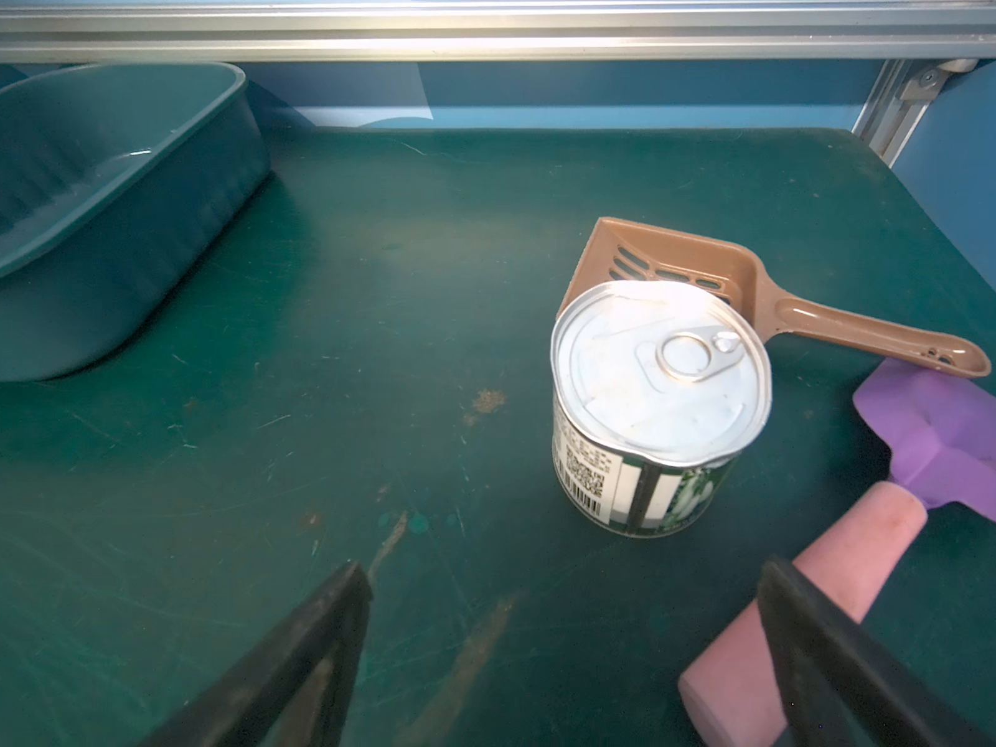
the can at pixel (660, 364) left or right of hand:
right
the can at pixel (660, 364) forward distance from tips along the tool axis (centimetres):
7.2
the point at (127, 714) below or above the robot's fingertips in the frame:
below
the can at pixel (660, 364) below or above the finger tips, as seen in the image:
above
